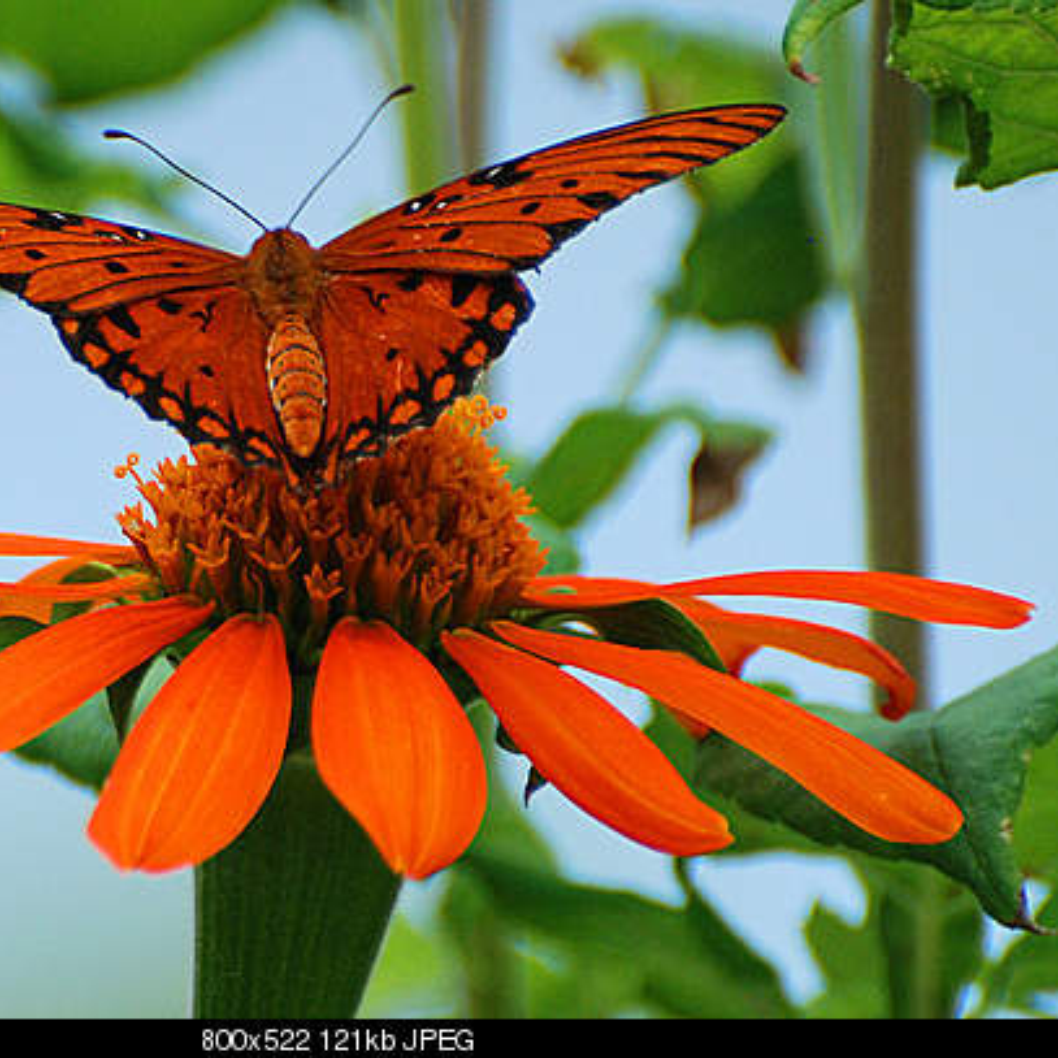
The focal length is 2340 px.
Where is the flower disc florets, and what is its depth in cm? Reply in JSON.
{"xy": [349, 536], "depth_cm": 14.1}
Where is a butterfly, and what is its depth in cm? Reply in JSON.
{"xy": [302, 300], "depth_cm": 14.5}
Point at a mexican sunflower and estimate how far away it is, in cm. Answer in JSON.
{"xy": [362, 656], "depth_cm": 13.1}
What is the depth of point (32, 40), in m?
0.214
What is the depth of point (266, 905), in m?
0.135
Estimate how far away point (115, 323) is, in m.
0.147
